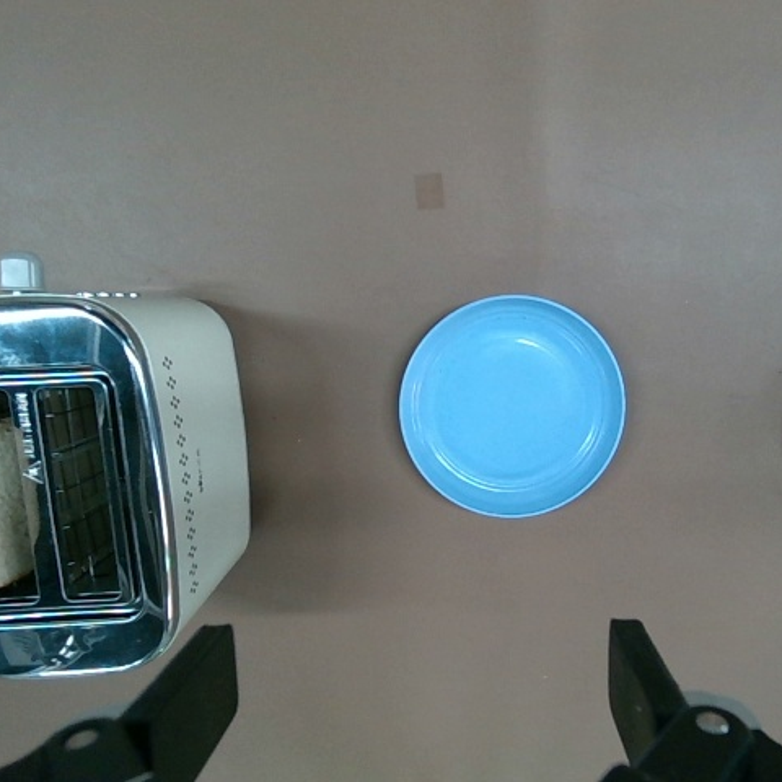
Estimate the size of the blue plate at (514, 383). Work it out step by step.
True size ~ 19.9 cm
Edges: (433, 485), (592, 326)
Apparent size = sqrt((592 - 433)**2 + (485 - 326)**2) = 225 px
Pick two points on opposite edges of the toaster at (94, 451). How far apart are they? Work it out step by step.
True size ~ 24.8 cm
Edges: (94, 294), (94, 673)
Apparent size = 673 - 294 = 379 px
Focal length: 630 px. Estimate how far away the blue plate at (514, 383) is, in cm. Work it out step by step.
Distance = focal length * true size / apparent size = 630 * 19.9 / 225 = 55.7 cm
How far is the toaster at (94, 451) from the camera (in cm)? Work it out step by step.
Distance = focal length * true size / apparent size = 630 * 24.8 / 379 = 41.2 cm
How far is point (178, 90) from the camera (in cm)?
52.3
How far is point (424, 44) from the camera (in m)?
0.524
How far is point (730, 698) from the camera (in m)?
0.632
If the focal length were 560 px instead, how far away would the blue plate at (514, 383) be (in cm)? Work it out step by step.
Distance = focal length * true size / apparent size = 560 * 19.9 / 225 = 49.5 cm
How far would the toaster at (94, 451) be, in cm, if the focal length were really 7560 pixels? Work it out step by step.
Distance = focal length * true size / apparent size = 7560 * 24.8 / 379 = 494.7 cm
